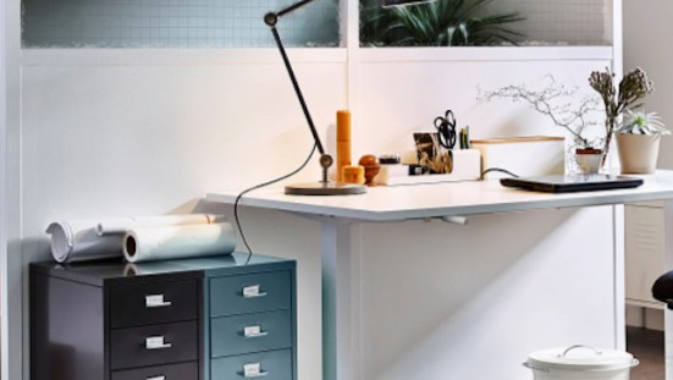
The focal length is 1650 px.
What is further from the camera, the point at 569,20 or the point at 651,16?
the point at 651,16

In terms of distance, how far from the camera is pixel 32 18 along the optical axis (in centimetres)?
459

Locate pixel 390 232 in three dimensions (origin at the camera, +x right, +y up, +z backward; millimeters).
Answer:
(171, -136, -5254)

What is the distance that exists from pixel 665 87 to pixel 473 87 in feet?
7.97

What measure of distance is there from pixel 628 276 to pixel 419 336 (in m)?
2.44

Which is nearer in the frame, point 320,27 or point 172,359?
point 172,359

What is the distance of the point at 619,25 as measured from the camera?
5.83 metres

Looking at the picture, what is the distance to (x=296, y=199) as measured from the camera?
15.0ft

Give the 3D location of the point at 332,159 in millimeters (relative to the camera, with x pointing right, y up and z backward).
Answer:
(-11, 91, -4930)

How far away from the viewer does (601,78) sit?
5380 millimetres

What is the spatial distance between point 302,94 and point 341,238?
0.67 metres

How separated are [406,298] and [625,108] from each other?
37.7 inches

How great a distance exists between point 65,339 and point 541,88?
2030 mm

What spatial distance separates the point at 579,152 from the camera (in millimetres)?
5212

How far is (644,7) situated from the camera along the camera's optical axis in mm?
7744

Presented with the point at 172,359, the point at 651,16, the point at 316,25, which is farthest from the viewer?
the point at 651,16

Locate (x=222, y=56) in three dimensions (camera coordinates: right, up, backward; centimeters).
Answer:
(-33, 39, -488)

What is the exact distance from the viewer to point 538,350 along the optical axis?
5662mm

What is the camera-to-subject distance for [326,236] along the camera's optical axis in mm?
4578

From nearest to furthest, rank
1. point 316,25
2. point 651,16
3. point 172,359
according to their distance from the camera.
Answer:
point 172,359 → point 316,25 → point 651,16

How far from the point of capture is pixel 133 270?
4.36m

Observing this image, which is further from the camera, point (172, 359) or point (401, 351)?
point (401, 351)

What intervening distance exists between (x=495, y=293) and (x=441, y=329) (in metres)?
0.26
